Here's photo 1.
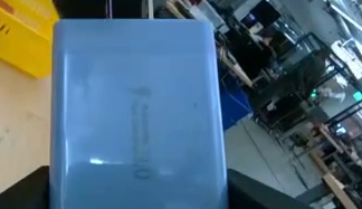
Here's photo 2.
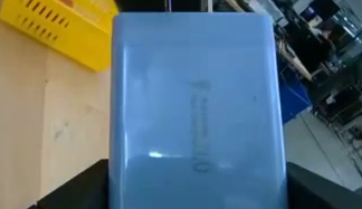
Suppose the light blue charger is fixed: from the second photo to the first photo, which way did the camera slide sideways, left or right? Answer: Right.
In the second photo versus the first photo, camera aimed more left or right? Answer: Left.
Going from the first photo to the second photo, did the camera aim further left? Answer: Yes.
